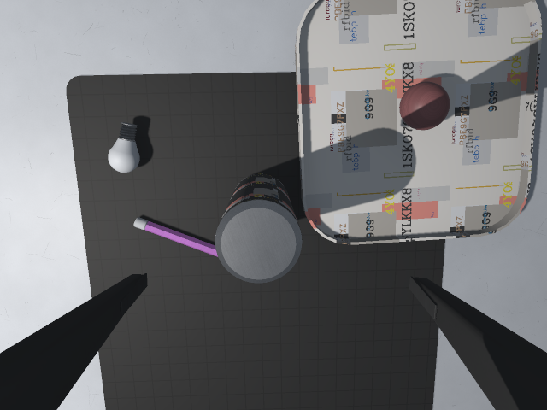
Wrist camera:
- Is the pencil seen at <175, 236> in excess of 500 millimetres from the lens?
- no
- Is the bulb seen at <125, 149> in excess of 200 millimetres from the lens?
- yes
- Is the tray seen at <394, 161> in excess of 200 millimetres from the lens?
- yes
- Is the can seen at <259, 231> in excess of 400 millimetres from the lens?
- no
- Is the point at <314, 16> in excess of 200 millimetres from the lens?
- yes
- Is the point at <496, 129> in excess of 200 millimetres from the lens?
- yes
